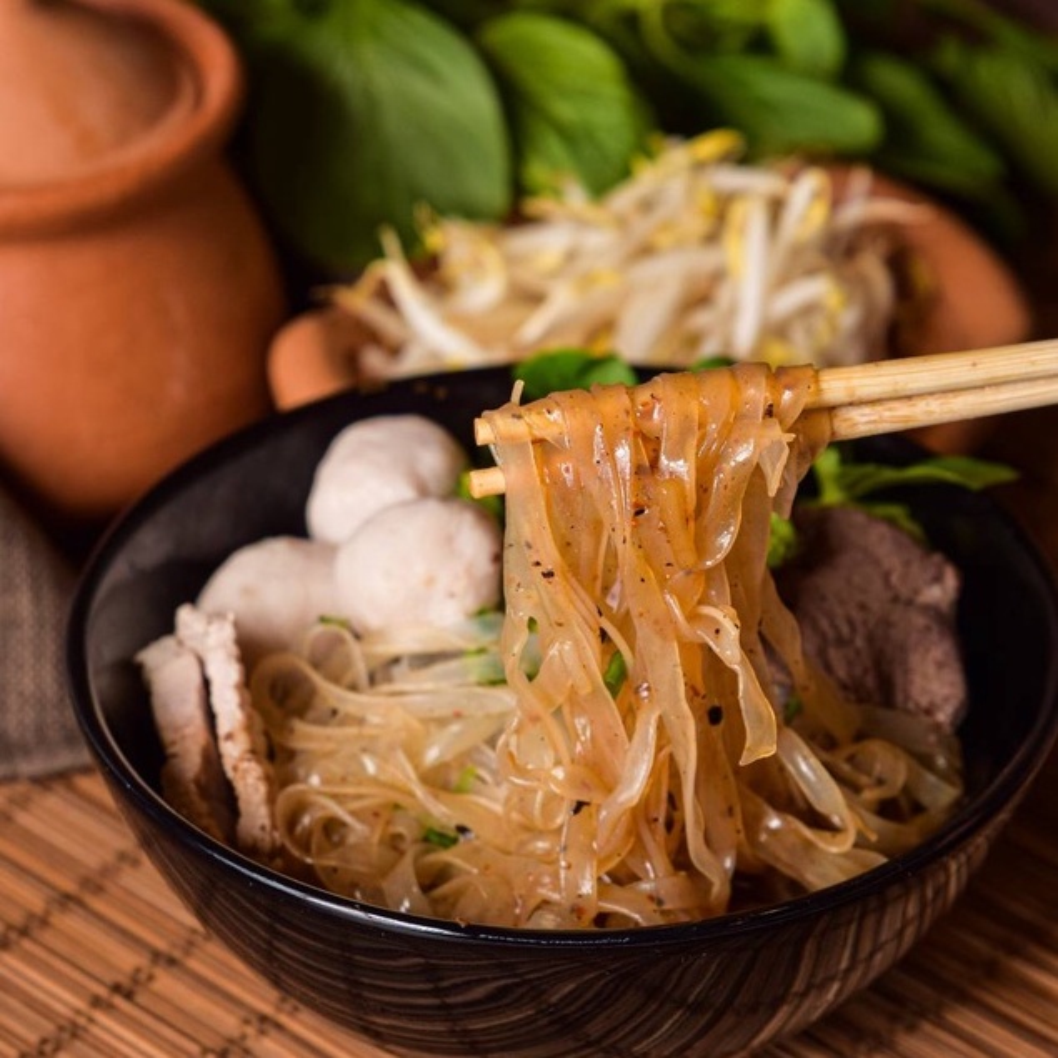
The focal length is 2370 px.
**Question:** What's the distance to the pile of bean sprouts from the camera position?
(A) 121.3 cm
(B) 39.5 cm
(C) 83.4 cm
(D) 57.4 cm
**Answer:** D

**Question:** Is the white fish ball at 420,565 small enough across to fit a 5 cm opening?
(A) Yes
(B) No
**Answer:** A

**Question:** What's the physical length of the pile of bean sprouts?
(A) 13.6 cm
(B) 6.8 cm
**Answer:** A

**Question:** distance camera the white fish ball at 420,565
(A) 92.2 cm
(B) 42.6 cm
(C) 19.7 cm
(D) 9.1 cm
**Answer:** B

